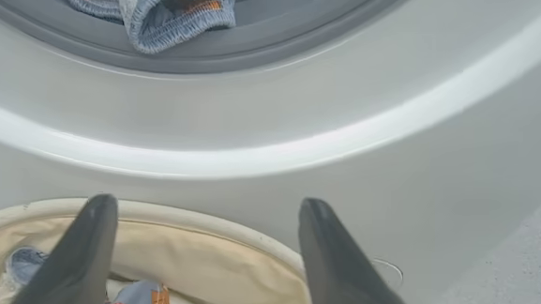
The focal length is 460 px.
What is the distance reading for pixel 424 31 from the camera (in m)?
0.276

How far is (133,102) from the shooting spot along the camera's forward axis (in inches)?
12.13

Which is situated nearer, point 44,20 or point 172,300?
point 44,20

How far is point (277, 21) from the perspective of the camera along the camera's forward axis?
26.7cm

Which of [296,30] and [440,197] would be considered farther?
[440,197]

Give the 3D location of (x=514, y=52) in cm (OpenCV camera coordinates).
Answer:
(13.8, -5.7, 27.8)

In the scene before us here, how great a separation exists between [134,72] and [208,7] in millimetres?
66

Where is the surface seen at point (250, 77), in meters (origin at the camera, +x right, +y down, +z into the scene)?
(-0.014, -0.047, 0.298)

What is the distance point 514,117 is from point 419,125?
0.057 m

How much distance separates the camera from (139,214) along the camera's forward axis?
13.71 inches

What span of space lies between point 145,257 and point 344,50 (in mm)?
223

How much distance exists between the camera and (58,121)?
312 millimetres

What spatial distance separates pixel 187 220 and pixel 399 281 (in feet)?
0.772

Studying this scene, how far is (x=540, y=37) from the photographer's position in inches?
10.57

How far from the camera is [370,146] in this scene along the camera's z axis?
0.319 m

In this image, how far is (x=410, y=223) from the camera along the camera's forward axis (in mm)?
392

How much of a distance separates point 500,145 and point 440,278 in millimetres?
196

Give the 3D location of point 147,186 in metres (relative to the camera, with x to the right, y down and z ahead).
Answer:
(-0.094, 0.027, 0.341)

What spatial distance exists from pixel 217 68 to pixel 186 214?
12.4 cm

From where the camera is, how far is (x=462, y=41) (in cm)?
28.0
